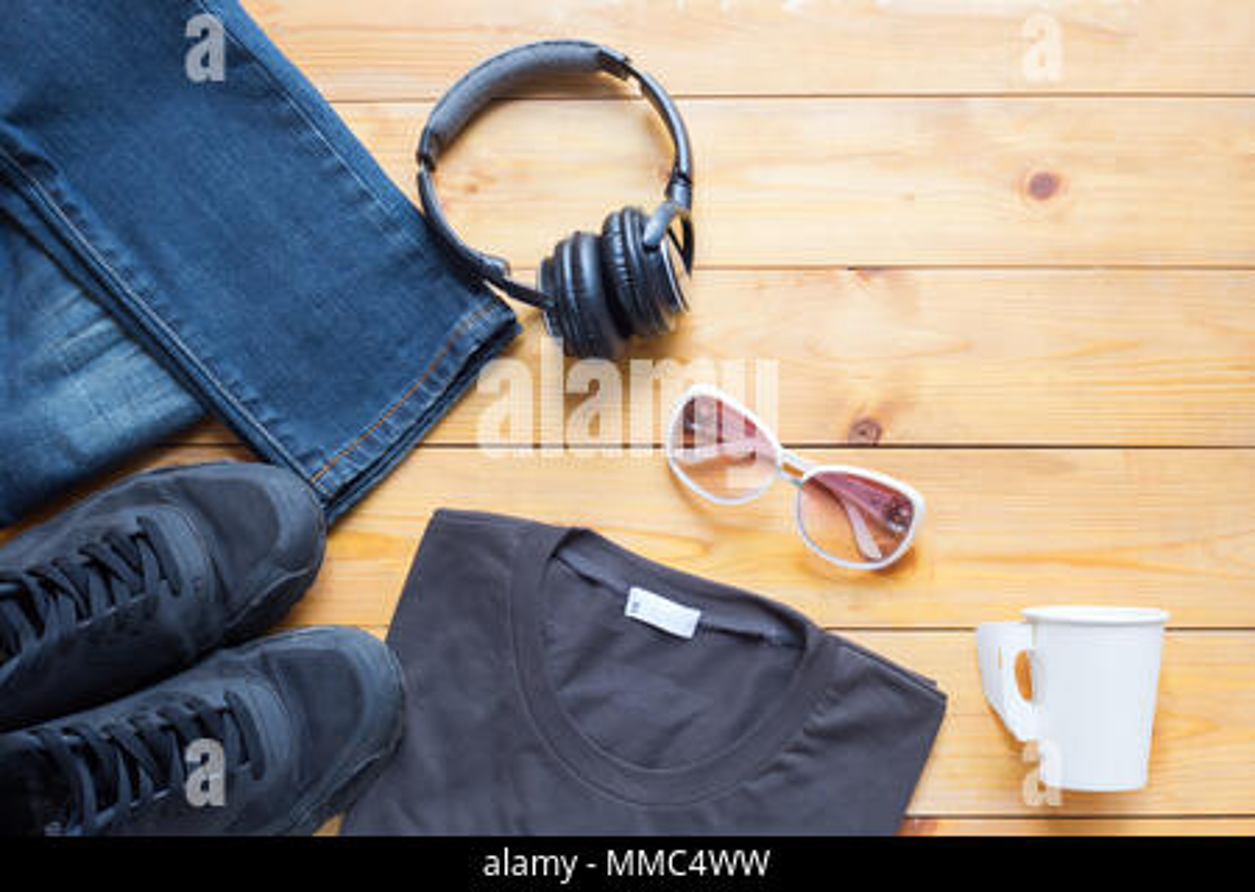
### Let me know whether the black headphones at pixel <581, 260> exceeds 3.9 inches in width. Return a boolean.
True

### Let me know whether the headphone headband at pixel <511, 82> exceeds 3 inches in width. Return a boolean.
True

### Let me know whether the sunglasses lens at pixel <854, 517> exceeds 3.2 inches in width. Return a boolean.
False

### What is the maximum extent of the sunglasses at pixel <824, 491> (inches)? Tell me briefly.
Maybe 5.9 inches.

